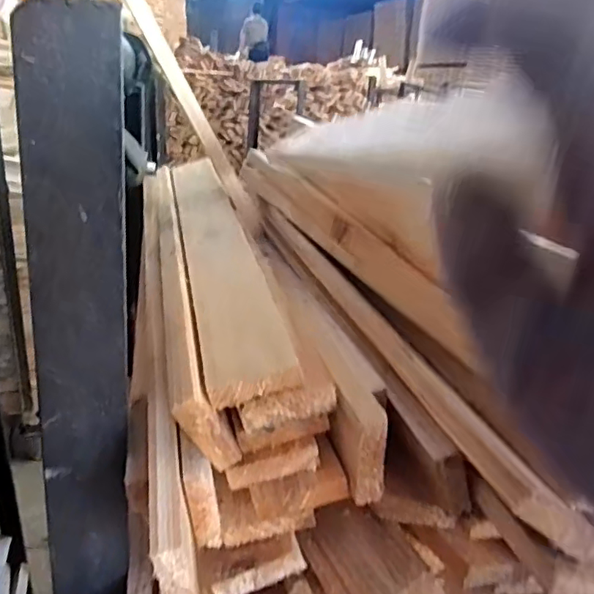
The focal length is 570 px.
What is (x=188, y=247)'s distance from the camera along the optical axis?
0.474 metres

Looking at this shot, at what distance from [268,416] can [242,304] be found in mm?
98

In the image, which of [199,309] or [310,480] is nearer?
[310,480]

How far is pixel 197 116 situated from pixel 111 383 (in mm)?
319

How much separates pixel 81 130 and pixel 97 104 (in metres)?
0.015

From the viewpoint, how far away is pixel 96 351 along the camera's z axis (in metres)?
0.304

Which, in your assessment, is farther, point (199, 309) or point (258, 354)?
point (199, 309)

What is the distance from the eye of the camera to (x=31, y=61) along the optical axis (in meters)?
0.248

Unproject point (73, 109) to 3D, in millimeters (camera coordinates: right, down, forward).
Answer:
(-107, -90, 259)

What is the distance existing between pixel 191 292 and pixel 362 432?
0.552 ft

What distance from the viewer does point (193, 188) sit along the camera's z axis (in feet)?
2.051

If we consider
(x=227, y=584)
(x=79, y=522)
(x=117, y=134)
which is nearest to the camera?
(x=117, y=134)

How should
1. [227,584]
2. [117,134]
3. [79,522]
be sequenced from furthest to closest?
[79,522]
[227,584]
[117,134]

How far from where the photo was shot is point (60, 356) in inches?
11.77

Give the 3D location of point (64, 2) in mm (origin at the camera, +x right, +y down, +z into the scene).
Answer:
(-104, -131, 242)

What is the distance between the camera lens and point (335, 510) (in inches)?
13.33

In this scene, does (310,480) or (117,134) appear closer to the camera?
(117,134)

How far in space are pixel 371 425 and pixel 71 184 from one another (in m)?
0.193

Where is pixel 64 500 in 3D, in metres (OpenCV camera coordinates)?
(-0.142, 0.125, 0.332)

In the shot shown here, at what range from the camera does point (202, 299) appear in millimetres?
388

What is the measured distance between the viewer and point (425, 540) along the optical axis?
34.0 centimetres

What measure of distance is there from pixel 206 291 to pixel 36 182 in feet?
0.520

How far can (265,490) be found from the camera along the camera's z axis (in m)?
0.308
